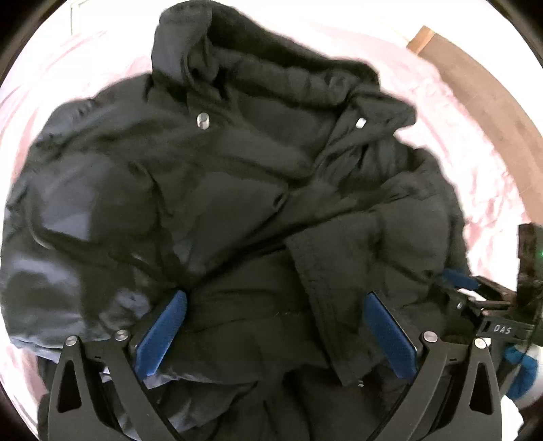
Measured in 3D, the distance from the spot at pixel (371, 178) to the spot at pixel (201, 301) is 9 inches.
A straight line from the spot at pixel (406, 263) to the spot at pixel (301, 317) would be 4 inches long.
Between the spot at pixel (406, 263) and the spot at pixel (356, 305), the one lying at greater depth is the spot at pixel (406, 263).
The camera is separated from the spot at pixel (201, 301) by 4 inches.
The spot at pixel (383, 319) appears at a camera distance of 3 inches.
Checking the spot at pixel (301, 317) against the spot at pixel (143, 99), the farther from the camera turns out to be the spot at pixel (143, 99).
